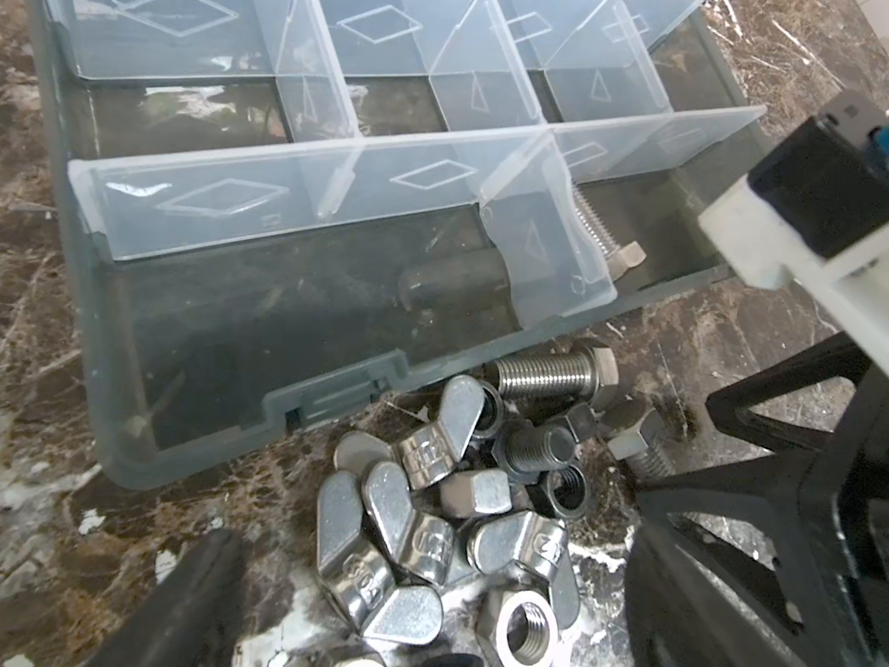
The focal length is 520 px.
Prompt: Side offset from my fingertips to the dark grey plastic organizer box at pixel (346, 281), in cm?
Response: Approximately 3.0 cm left.

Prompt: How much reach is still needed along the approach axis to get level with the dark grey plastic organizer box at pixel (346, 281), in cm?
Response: Approx. 11.4 cm.

